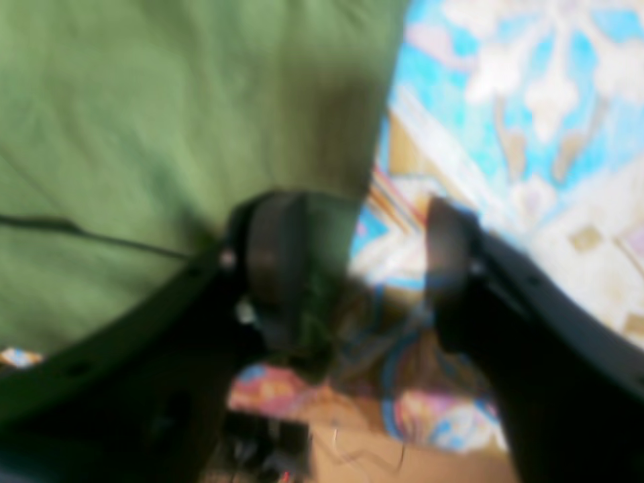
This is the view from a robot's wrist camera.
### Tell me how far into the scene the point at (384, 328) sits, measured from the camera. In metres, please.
0.131m.

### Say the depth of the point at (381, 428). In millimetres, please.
Looks like 145mm.

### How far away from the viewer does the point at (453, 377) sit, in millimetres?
Estimated at 128mm.

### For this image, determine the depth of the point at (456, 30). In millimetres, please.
Roughly 96mm.

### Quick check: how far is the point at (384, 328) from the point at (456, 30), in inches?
roughly 3.8in

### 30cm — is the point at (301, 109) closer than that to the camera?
yes

